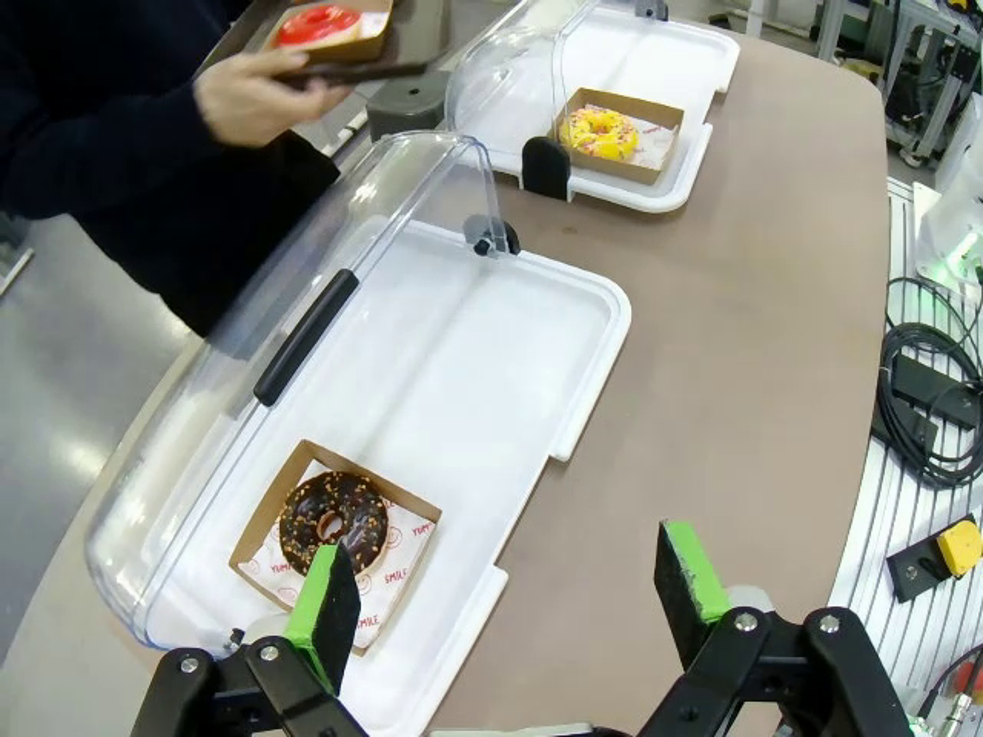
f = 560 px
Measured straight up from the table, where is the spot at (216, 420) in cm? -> 18.3 cm
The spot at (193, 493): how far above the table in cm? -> 18.0 cm
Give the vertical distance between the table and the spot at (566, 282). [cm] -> 2.2 cm
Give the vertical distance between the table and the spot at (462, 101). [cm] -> 11.4 cm
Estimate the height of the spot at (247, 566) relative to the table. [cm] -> 2.4 cm
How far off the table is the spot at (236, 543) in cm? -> 1.7 cm
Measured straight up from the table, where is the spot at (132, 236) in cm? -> 10.7 cm
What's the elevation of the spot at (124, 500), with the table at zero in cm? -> 17.6 cm
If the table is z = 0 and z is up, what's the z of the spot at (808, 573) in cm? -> 0.0 cm
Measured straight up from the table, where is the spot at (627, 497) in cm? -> 0.0 cm
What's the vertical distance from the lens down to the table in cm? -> 44.3 cm
